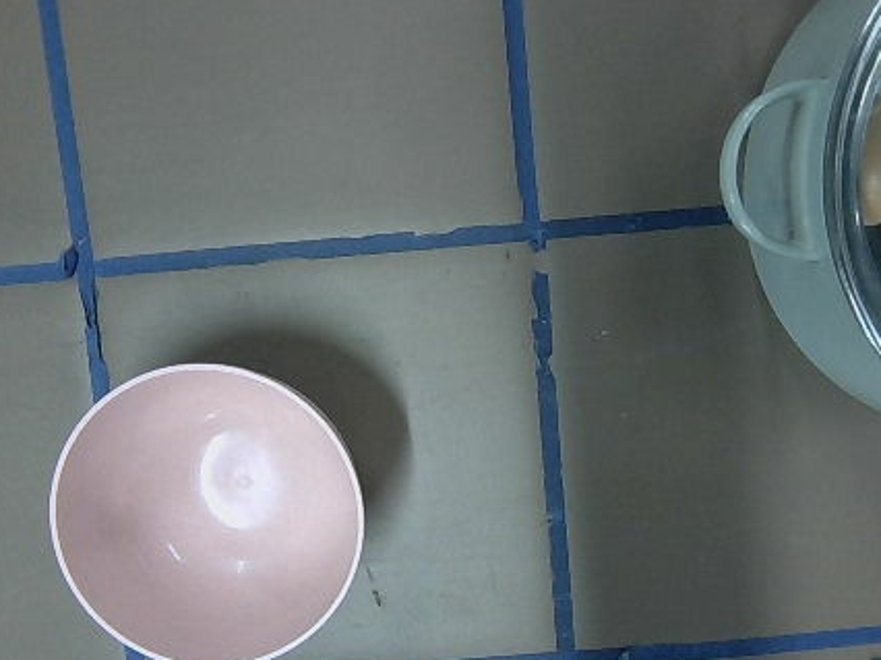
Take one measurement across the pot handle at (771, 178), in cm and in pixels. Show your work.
Actual size: about 6.5 cm
Endpoints: (769, 252), (775, 86)
Apparent size = sqrt((775 - 769)^2 + (252 - 86)^2) = 166 px
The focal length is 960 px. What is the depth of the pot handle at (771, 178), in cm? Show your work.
Depth = focal length * actual size / apparent size = 960 * 6.5 / 166 = 37.6 cm
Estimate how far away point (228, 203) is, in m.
0.51
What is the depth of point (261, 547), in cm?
51.8
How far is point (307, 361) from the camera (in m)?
0.52
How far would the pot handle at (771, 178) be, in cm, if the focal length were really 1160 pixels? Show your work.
Depth = focal length * actual size / apparent size = 1160 * 6.5 / 166 = 45.4 cm
